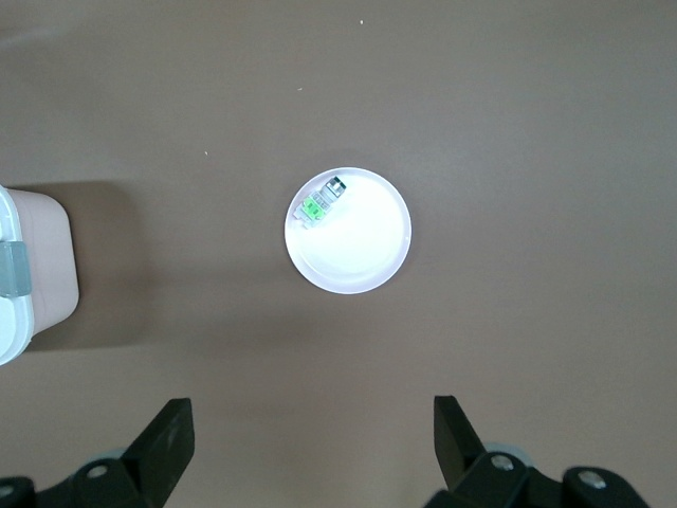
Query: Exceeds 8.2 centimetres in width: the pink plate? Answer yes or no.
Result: Yes.
